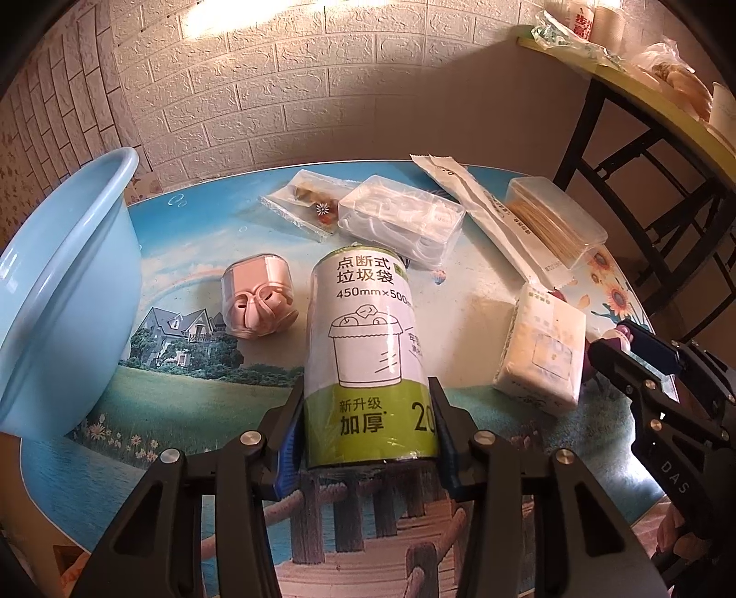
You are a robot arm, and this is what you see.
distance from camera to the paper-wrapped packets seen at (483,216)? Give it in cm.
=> 19.9cm
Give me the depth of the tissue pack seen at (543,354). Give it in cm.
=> 12.1cm
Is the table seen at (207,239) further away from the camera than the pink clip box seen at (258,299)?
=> Yep
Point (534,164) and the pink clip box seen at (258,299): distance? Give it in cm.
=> 78.8cm
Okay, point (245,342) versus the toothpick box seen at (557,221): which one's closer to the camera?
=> Point (245,342)
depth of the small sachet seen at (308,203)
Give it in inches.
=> 8.0in
